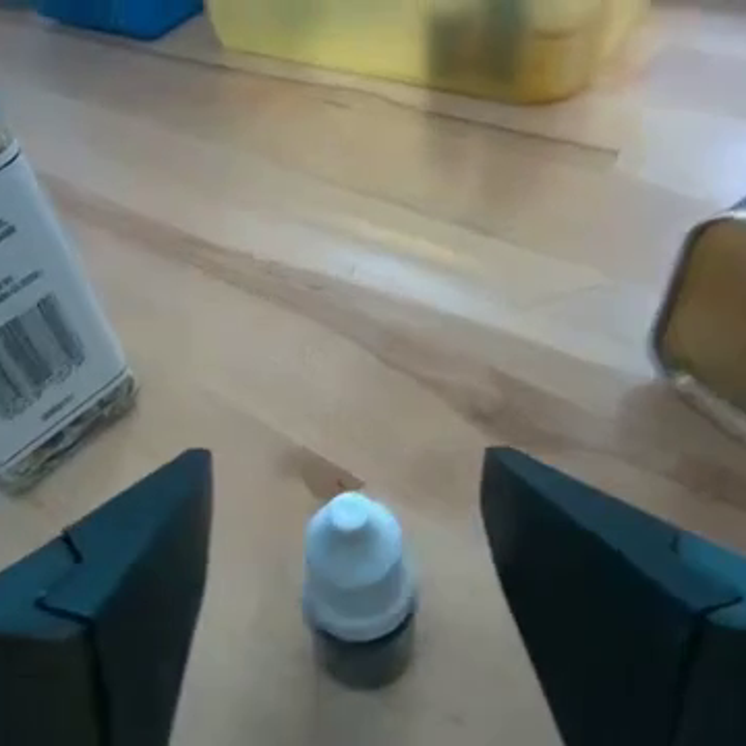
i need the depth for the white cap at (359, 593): 3.8 inches.
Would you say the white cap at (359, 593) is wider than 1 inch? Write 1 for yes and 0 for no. 0
